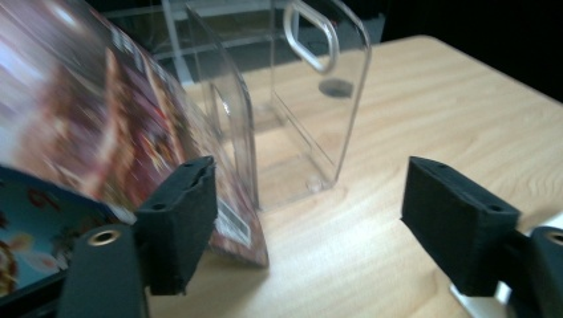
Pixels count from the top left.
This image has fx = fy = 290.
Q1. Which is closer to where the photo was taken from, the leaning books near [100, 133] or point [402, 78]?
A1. The leaning books near [100, 133]

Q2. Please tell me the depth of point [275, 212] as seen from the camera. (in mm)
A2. 250mm

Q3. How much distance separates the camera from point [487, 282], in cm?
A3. 7.1cm

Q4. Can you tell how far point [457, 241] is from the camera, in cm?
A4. 7.4cm

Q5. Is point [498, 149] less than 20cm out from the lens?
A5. No

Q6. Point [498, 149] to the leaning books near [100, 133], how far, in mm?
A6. 370mm

